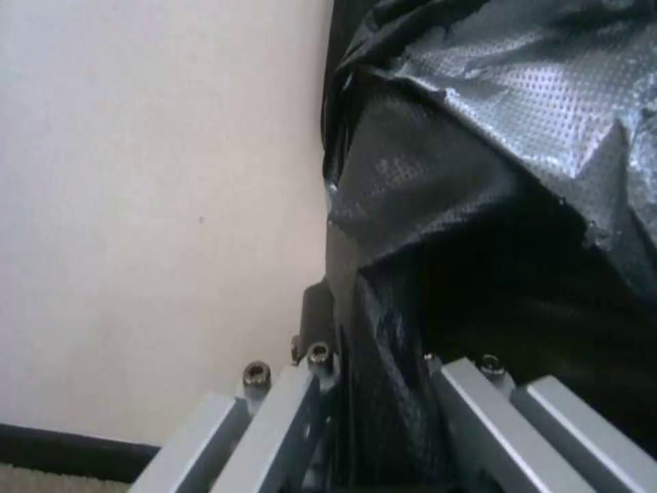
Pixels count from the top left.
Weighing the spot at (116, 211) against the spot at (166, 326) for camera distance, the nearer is the spot at (116, 211).
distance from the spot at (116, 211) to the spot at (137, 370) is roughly 16cm
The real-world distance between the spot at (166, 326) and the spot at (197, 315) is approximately 4cm.
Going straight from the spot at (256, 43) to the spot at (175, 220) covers 15cm.
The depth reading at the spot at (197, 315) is 38cm.
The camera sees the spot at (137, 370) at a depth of 40cm.
